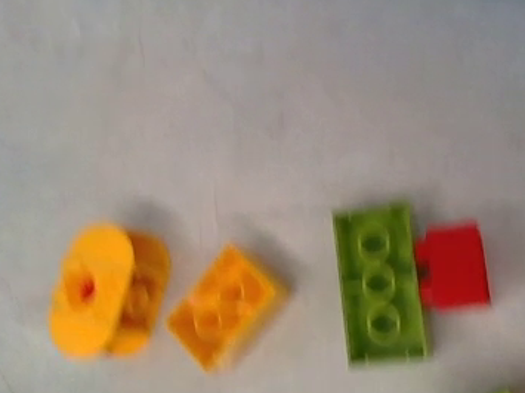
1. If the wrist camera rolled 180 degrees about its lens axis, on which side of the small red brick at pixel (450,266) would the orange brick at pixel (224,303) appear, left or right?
right
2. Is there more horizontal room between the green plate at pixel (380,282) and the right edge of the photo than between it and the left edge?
no
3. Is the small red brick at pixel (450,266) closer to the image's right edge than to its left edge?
yes
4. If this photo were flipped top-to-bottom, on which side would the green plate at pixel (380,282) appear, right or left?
right
